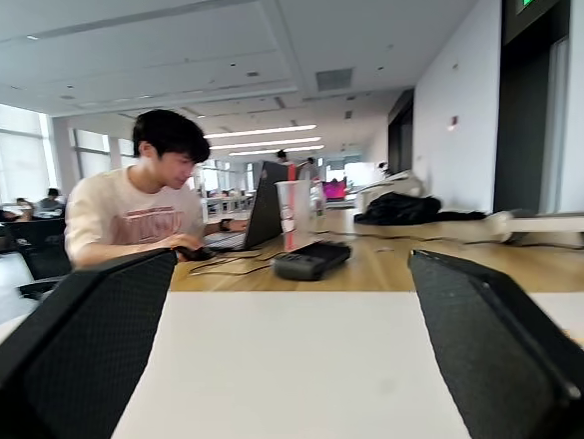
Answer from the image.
the wooden desk near [397, 272] camera depth ... 527 millimeters
the laptop near [265, 208] observed depth ... 791 millimeters
camera depth of the spot at pixel [71, 282] ... 63 millimeters
viewer distance to the spot at pixel [268, 185] ... 765 millimeters
distant one of the spot at pixel [122, 387], the spot at pixel [580, 242] ... the spot at pixel [580, 242]
the wooden desk near [397, 272] / the laptop near [265, 208] distance ... 389 millimeters
direct distance the spot at pixel [71, 282]–the spot at pixel [580, 242] ... 804 millimeters
